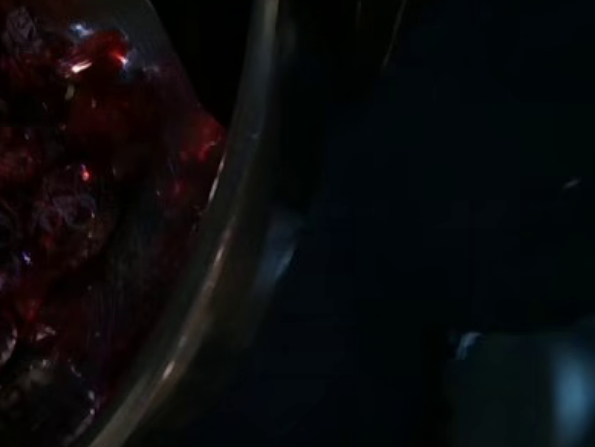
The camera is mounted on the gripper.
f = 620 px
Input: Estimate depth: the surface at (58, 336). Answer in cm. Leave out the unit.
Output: 13.9
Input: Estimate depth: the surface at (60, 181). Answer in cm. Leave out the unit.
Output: 13.9
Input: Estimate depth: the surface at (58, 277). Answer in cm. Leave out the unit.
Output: 14.0
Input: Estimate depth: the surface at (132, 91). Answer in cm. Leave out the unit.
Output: 14.4
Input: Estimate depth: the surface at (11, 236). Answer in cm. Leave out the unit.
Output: 13.7
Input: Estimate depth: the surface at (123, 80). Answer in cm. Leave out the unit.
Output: 14.6
